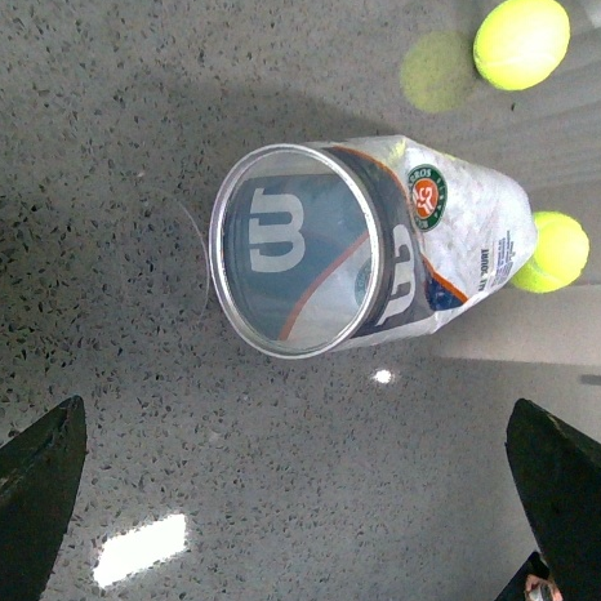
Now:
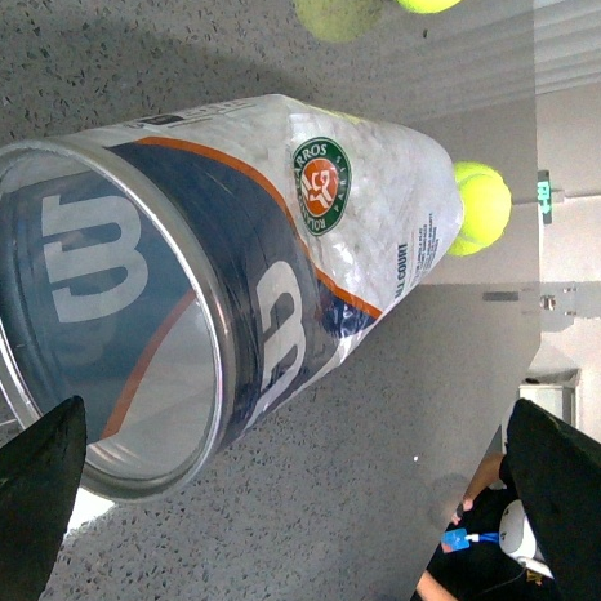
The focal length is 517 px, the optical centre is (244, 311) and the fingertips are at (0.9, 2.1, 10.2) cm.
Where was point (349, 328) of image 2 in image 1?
[442, 304]
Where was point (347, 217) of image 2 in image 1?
[443, 222]
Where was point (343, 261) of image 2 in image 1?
[439, 253]
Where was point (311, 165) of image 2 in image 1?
[419, 183]
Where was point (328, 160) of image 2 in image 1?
[431, 180]
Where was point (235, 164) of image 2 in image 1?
[382, 167]
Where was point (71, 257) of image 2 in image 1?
[263, 229]
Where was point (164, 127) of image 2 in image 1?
[341, 143]
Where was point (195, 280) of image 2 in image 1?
[367, 222]
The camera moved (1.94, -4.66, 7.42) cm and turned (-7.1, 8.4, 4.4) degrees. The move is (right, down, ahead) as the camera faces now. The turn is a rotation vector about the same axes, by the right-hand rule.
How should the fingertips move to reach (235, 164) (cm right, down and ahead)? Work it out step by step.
In image 1: (382, 167)
Lens distortion: small
Corrected for the turn = (382, 167) rotated by (7.1, -8.4, -4.4) degrees = (294, 92)
Shift in y = 92 − 164 = -72 px
Pixels from centre = 92 − 311 = -219 px
Depth = (focal length × move down − pixels from centre × move ahead) / shift = (517 × (-4.66) − (-219) × 7.42) / (-72) = (-2409.22 − (-1624.98)) / (-72) = -784.24 / (-72) = 10.9 cm
Right of the camera = (x − centre x) × depth / focal length = (235 − 244) × 10.9 / 517 = -0.2 cm
Down from the camera = (y − centre y) × depth / focal length = (164 − 311) × 10.9 / 517 = -3.1 cm
Offset = (right, down, depth) − fingertips = (-0.2, -3.1, 10.9) − (0.9, 2.1, 10.2) = (-1.1, -5.2, 0.7) cm
Would closing now pinch that exact spot? no
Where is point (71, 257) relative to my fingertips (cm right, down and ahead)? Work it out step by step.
In image 1: (263, 229)
Lens distortion: small
Corrected for the turn = (263, 229) rotated by (7.1, -8.4, -4.4) degrees = (177, 163)
Shift in x = 177 − 71 = 106 px
Pixels from centre = 177 − 244 = -67 px
Depth = (focal length × move right − pixels from centre × move ahead) / shift = (517 × 1.94 − (-67) × 7.42) / 106 = (1002.98 − (-497.14)) / 106 = 1500.12 / 106 = 14.2 cm
Right of the camera = (x − centre x) × depth / focal length = (71 − 244) × 14.2 / 517 = -4.8 cm
Down from the camera = (y − centre y) × depth / focal length = (257 − 311) × 14.2 / 517 = -1.5 cm
Offset = (right, down, depth) − fingertips = (-4.8, -1.5, 14.2) − (0.9, 2.1, 10.2) = (-5.7, -3.6, 4.0) cm
Would closing now pinch that exact spot? no
